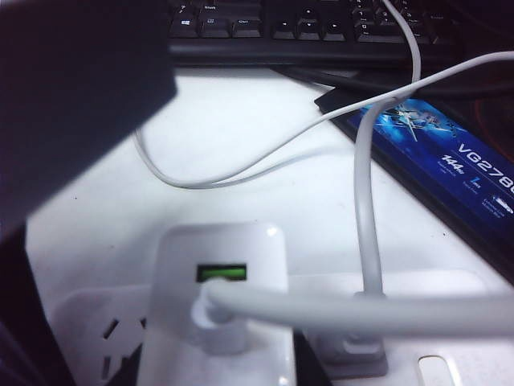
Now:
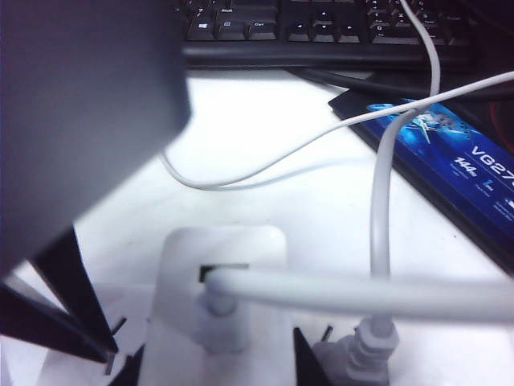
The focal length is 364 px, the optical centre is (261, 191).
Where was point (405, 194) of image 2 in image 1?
[393, 192]
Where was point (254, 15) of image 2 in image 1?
[239, 12]
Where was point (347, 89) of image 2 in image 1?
[333, 88]
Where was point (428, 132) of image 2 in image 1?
[415, 130]
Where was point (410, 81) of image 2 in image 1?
[397, 80]
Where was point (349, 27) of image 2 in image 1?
[334, 25]
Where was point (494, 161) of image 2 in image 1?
[480, 158]
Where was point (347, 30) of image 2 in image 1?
[332, 28]
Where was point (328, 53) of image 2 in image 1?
[314, 51]
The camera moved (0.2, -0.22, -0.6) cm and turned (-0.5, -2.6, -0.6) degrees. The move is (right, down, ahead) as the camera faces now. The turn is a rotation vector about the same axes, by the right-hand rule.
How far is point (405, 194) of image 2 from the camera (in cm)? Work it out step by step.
In image 1: (393, 192)
Lens distortion: small
With the camera's turn undone = (393, 192) rotated by (0.5, 2.6, 0.6) degrees = (412, 190)
Shift in x = 412 - 405 = 7 px, too small to triangulate
Depth by eye ≈ 22.6 cm
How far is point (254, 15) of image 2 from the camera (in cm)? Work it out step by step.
In image 1: (239, 12)
Lens distortion: small
With the camera's turn undone = (239, 12) rotated by (0.5, 2.6, 0.6) degrees = (257, 8)
Shift in y = 8 - 15 = -7 px, too small to triangulate
Depth by eye ≈ 29.2 cm
